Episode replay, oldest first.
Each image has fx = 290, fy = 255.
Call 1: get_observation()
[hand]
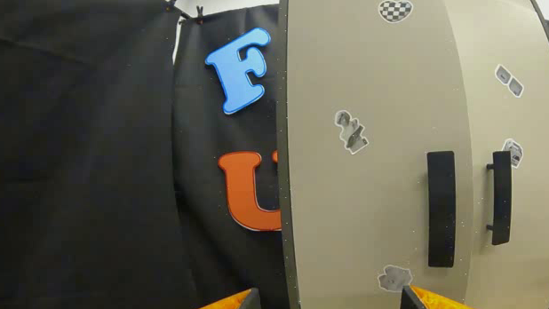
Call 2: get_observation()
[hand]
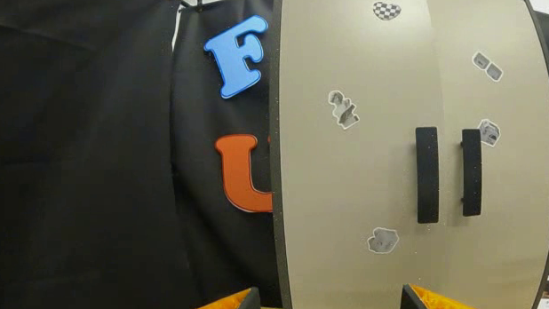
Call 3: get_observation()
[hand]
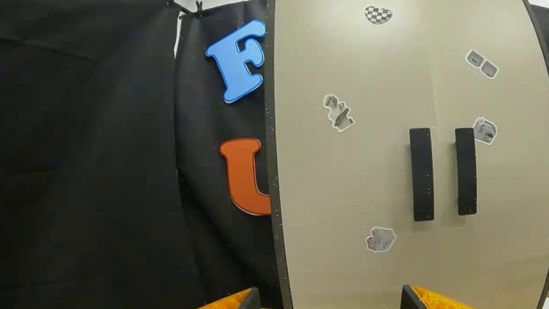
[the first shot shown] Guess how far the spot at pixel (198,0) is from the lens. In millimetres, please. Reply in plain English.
About 1341 millimetres.
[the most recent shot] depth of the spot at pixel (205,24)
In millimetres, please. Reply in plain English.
I'd say 1031 millimetres.
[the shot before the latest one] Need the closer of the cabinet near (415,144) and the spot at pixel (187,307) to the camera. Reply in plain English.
The closer one is the cabinet near (415,144).
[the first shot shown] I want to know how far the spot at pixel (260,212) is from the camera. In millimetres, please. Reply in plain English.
The camera is 928 millimetres from the spot at pixel (260,212).
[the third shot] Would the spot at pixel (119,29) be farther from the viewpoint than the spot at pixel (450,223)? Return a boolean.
True
